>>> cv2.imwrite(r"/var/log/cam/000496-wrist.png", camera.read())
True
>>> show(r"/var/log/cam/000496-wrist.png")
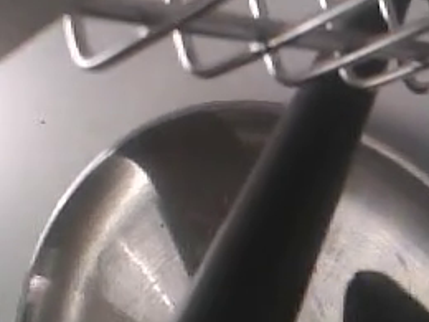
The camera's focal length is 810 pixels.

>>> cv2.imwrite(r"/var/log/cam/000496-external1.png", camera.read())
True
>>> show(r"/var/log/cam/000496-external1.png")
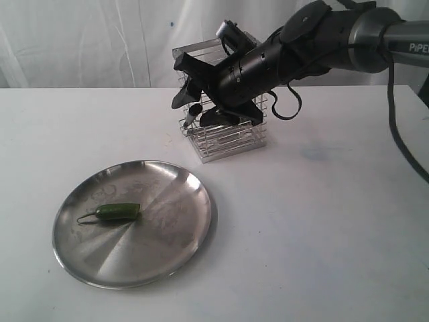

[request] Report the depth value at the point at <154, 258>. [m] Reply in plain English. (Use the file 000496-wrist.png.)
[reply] The depth at the point at <154, 258> is 0.342 m.
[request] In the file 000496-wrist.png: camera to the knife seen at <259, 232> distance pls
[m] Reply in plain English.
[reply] The knife seen at <259, 232> lies at roughly 0.123 m from the camera.
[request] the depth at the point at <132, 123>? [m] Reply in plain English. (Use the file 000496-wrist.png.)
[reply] The image puts the point at <132, 123> at a depth of 0.357 m.
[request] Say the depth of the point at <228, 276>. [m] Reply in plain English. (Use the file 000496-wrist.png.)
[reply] The distance between the lens and the point at <228, 276> is 0.117 m.
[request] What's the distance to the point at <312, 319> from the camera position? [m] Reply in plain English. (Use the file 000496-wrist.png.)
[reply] Looking through the camera, the point at <312, 319> is about 0.291 m away.
